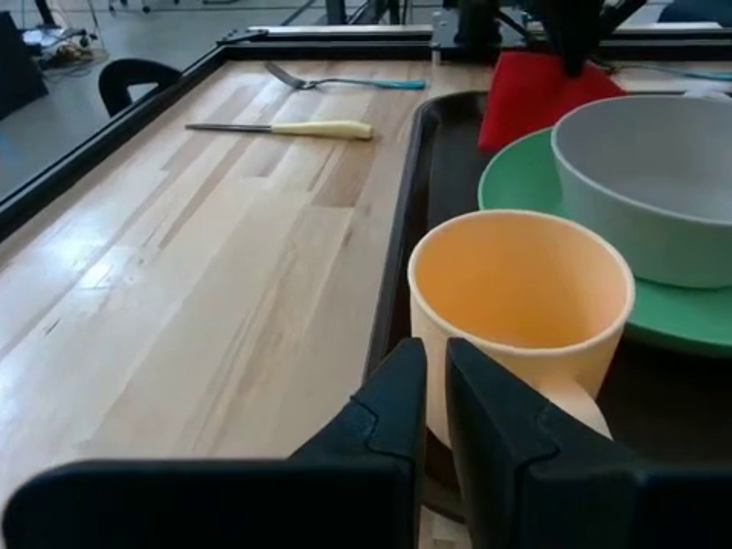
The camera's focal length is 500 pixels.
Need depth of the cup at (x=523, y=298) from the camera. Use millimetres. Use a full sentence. Looking through the camera, the cup at (x=523, y=298) is about 235 mm away.
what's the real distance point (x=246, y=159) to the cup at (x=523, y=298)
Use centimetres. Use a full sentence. The direct distance between point (x=246, y=159) and the cup at (x=523, y=298) works out to 35.0 cm.
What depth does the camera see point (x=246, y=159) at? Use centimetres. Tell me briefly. The distance from the camera to point (x=246, y=159) is 49.8 cm.
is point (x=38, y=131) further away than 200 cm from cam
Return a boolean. True
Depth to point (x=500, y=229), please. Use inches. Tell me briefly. From the lens, point (x=500, y=229) is about 8.8 in away.
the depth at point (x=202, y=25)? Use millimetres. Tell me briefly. Point (x=202, y=25) is at a depth of 3937 mm.
